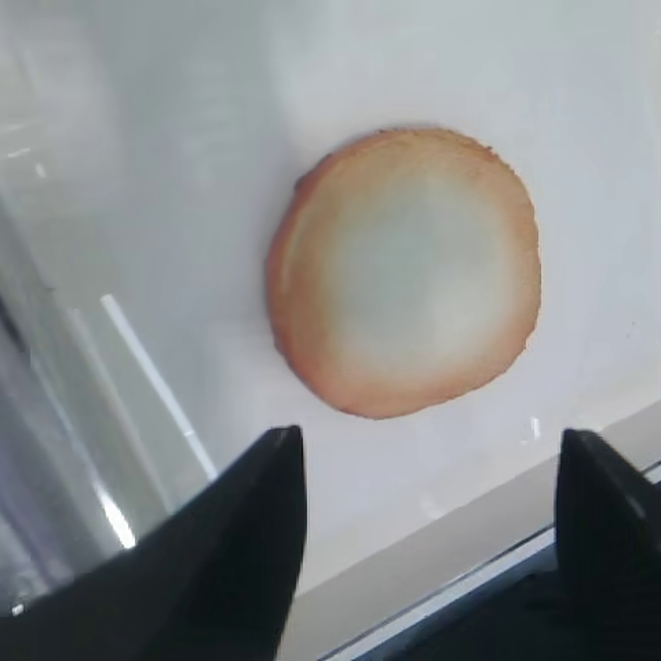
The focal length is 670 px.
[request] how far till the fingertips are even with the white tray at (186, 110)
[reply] 9.4 cm forward.
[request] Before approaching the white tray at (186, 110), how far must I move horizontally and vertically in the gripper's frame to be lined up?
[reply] 6.8 cm left; 5.0 cm up.
